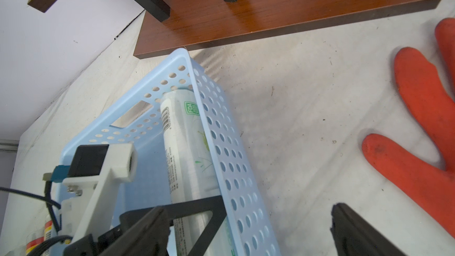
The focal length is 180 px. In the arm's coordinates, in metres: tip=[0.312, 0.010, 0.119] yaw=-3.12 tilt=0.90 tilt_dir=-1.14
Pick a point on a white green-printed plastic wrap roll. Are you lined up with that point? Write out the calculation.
White green-printed plastic wrap roll: pixel (191, 168)
Spot straight below the gripper: (295, 197)
Offset right in the image ≈ -0.090 m
Offset up in the image ≈ 0.026 m
Image right, in the arm's axes = (cos(yaw), sin(yaw)) = (cos(-3.12), sin(-3.12)) = (-1.000, -0.022)
Image up, in the arm's axes = (-sin(yaw), cos(yaw)) = (0.022, -1.000)
Move = offset right × image right + offset up × image up = -0.090 × (-1.000, -0.022) + 0.026 × (0.022, -1.000) = (0.091, -0.024) m
New position = tip + move = (0.312, 0.010) + (0.091, -0.024) = (0.403, -0.014) m
Length of the move = √(0.091² + (-0.024)²) = 0.094 m
Lined up (within 0.02 m)? 0.094 ≥ 0.02, so no
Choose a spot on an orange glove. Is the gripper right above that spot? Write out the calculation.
Orange glove: pixel (448, 121)
Spot straight below the gripper: (295, 197)
Offset right in the image ≈ 0.129 m
Offset up in the image ≈ 0.058 m
Image right, in the arm's axes = (cos(yaw), sin(yaw)) = (cos(-3.12), sin(-3.12)) = (-1.000, -0.022)
Image up, in the arm's axes = (-sin(yaw), cos(yaw)) = (0.022, -1.000)
Move = offset right × image right + offset up × image up = 0.129 × (-1.000, -0.022) + 0.058 × (0.022, -1.000) = (-0.128, -0.061) m
New position = tip + move = (0.312, 0.010) + (-0.128, -0.061) = (0.184, -0.051) m
Length of the move = √((-0.128)² + (-0.061)²) = 0.142 m
Lined up (within 0.02 m)? 0.142 ≥ 0.02, so no
